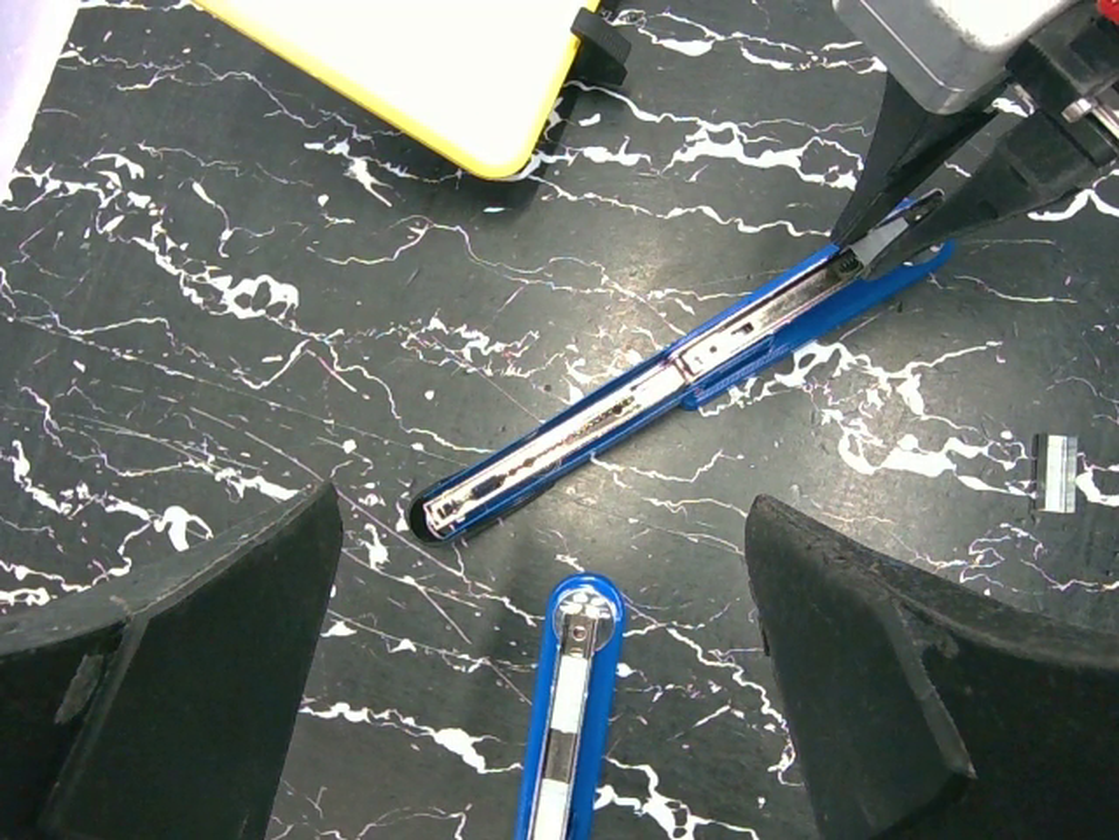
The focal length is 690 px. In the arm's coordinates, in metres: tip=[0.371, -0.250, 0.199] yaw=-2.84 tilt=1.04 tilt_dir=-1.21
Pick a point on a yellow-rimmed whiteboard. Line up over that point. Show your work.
Yellow-rimmed whiteboard: at (467, 74)
Going straight down, the gripper lands at: (582, 528)
Offset right in the image ≈ -0.049 m
Offset up in the image ≈ 0.207 m
Image right, in the arm's axes = (cos(yaw), sin(yaw)) = (cos(-2.84), sin(-2.84)) = (-0.955, -0.297)
Image up, in the arm's axes = (-sin(yaw), cos(yaw)) = (0.297, -0.955)
Move = offset right · image right + offset up · image up = -0.049 · (-0.955, -0.297) + 0.207 · (0.297, -0.955) = (0.108, -0.183) m
Target = tip + move = (0.371, -0.250) + (0.108, -0.183) = (0.479, -0.433) m
Distance to move = √(0.108² + (-0.183)²) = 0.212 m
Lined up before the move (within 0.02 m)? 0.212 ≥ 0.02, so no
